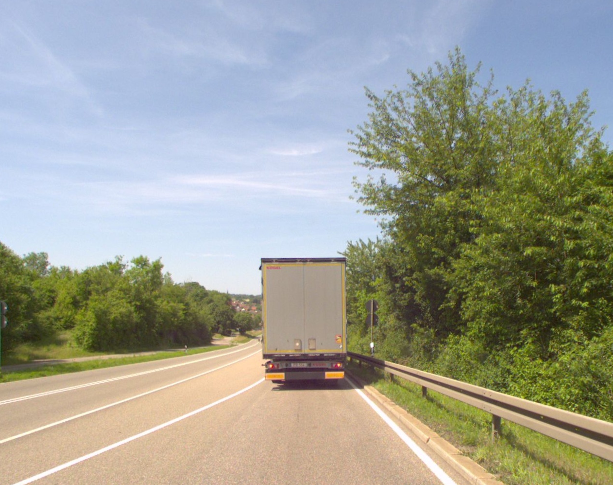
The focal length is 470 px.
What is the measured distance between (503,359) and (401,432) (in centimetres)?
545

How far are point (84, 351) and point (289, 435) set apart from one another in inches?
1745

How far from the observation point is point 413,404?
925 cm

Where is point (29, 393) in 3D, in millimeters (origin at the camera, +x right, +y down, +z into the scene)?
(-8509, 4545, 13935)

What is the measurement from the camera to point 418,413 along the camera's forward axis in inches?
323

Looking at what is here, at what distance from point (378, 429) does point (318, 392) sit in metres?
5.83

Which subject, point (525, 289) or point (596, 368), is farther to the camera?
point (525, 289)

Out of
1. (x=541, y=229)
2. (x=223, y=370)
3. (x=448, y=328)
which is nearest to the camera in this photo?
(x=541, y=229)

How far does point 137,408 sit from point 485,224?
8.95 metres

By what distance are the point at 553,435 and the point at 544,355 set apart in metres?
7.47

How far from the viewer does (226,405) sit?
10.5 metres

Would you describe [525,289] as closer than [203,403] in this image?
No

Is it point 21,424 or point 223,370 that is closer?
point 21,424

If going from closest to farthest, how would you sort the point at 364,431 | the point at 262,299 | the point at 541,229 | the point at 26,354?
the point at 364,431 < the point at 541,229 < the point at 262,299 < the point at 26,354

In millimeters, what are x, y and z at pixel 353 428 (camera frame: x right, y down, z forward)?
(819, 3095, 7578)

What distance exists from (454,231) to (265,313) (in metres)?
7.07

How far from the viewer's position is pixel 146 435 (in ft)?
23.6

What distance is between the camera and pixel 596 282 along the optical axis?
30.7 feet

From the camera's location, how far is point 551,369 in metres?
9.10

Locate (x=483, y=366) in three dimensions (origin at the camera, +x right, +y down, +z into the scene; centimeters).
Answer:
(481, 328, 1229)

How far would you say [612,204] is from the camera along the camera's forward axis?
8.17 metres

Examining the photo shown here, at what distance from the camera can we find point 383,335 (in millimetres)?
28376

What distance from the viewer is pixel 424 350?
1882 centimetres
